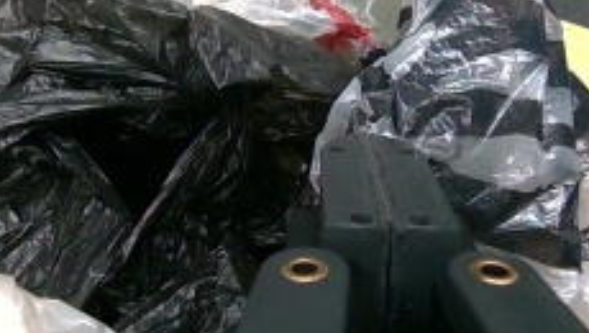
<question>How far is pixel (411, 262) from where the picture was taken, in mm? No need to be exact.</question>
<answer>78 mm</answer>
<question>Pixel (482, 108): more than 200 mm from the lens or not? Answer yes or no.</question>
<answer>no</answer>
<question>Need depth of pixel (364, 288) from the camera. Answer in mm. No need to be exact.</question>
<answer>80 mm</answer>
